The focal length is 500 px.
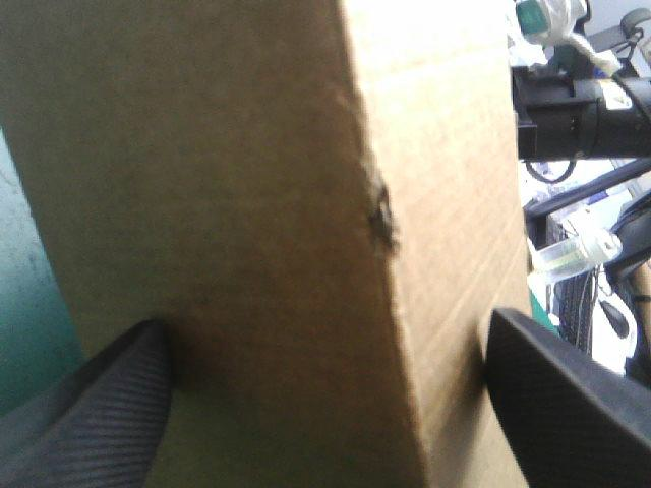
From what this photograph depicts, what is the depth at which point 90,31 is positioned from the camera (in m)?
0.100

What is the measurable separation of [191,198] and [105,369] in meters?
0.035

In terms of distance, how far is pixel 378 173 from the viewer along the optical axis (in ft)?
0.263

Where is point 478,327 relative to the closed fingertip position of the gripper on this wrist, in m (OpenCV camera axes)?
(0.036, -0.005, 0.002)

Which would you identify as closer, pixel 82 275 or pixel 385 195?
pixel 385 195

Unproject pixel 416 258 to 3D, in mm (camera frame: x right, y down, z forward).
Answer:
(17, 7, 92)

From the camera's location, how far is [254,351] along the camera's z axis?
10.5 cm

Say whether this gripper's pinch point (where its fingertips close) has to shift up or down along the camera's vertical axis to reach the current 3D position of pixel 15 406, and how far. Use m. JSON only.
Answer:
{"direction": "down", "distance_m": 0.069}

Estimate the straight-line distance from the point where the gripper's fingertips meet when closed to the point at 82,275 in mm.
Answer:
64

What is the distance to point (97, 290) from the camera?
126 millimetres

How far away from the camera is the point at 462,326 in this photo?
113 millimetres

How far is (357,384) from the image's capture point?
0.094m

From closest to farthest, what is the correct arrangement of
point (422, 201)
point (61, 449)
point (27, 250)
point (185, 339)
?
point (61, 449) → point (422, 201) → point (185, 339) → point (27, 250)

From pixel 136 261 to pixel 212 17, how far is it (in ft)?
0.191

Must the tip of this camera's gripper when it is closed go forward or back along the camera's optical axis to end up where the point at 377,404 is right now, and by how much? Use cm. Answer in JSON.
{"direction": "back", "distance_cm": 2.7}

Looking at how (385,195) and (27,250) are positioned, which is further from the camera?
(27,250)

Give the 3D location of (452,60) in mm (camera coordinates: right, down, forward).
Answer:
(29, -35, 111)

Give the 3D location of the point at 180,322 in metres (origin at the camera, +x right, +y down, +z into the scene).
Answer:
(-0.032, 0.023, 0.114)

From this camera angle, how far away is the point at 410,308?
0.292 ft

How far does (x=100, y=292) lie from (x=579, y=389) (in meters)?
0.107

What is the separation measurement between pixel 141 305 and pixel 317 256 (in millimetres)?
53

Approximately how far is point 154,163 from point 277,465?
0.072 metres

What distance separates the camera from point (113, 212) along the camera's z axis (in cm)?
11.3

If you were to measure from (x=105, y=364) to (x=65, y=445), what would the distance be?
0.065ft

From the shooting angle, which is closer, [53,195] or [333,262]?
[333,262]

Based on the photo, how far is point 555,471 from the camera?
0.090 meters

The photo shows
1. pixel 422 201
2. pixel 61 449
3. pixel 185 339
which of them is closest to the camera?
pixel 61 449
